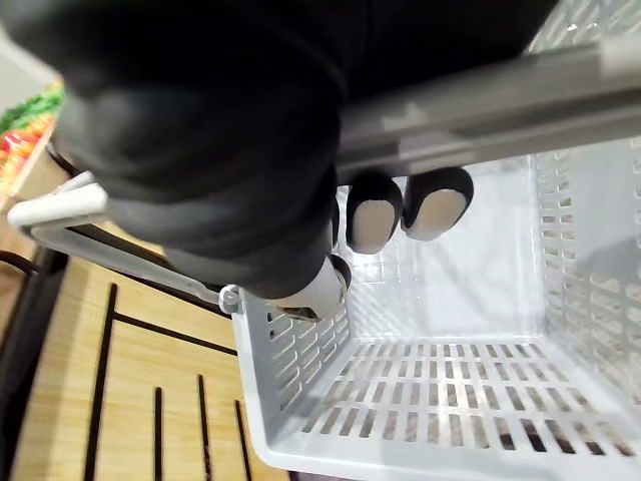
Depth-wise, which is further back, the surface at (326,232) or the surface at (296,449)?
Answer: the surface at (296,449)
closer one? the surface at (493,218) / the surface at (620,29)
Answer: the surface at (620,29)
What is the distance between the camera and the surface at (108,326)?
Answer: around 53.2 centimeters
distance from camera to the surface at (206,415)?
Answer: around 57.2 centimeters
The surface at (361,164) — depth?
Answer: around 7.9 centimeters
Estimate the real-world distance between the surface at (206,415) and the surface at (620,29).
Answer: around 70.4 centimeters
